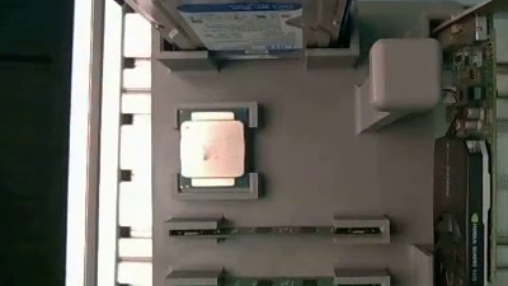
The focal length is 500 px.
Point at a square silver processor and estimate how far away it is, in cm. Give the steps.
Position in the image: (212, 137)
Edge pixels: (212, 112), (212, 186)
Size in the image = 186 - 112 = 74 px
Physical size ≈ 4.9 cm
Depth = focal length · physical size / size in the image = 500 · 4.9 / 74 = 33.1 cm
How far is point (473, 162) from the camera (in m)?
0.267
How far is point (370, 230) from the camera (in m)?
0.320
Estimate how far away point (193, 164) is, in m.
0.330
